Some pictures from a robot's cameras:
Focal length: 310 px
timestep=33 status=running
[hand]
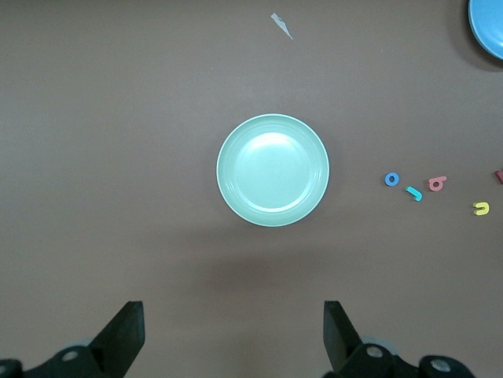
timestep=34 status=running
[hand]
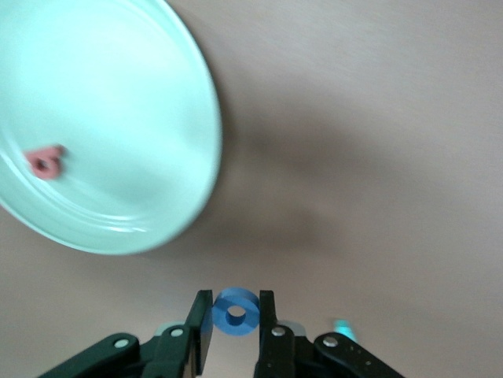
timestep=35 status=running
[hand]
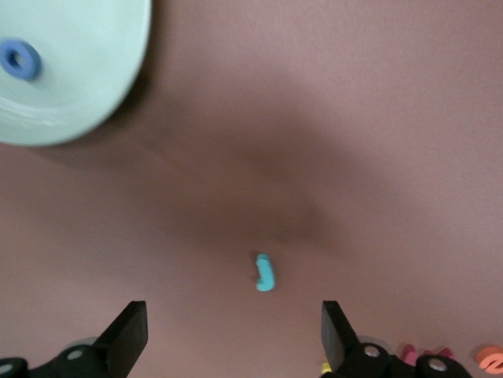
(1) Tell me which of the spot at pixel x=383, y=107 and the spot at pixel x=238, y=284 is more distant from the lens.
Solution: The spot at pixel x=238, y=284
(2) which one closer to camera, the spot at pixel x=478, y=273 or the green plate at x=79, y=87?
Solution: The green plate at x=79, y=87
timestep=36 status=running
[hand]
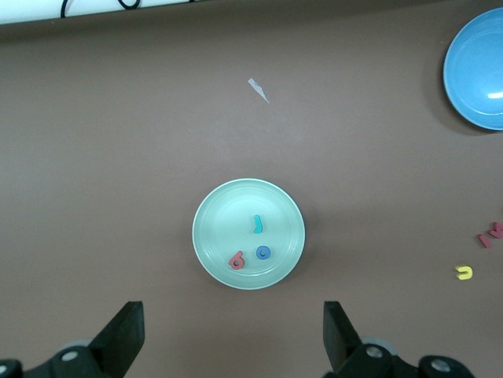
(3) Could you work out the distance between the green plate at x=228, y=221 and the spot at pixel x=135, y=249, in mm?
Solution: 185 mm
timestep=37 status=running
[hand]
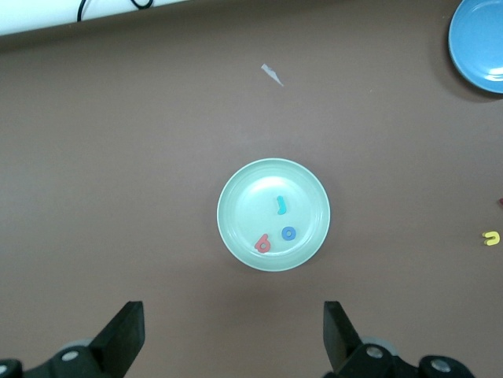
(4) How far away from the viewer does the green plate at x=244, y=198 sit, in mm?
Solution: 554 mm
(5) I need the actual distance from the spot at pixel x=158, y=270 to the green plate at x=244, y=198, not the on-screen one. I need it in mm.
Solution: 209 mm
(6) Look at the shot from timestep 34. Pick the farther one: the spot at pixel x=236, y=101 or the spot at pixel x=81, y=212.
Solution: The spot at pixel x=81, y=212
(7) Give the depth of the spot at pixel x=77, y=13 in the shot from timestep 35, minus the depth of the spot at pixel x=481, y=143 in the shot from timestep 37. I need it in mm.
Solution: -351 mm
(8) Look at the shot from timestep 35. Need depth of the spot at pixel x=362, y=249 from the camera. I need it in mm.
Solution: 248 mm
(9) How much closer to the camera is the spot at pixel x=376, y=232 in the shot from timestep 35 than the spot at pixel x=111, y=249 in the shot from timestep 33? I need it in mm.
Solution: 338 mm
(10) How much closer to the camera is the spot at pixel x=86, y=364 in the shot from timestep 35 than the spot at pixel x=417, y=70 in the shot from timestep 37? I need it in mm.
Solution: 449 mm
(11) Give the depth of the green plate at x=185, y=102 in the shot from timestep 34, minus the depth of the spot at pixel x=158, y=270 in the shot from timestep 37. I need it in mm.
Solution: -358 mm
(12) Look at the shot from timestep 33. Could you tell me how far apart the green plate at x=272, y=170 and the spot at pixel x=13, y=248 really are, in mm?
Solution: 519 mm
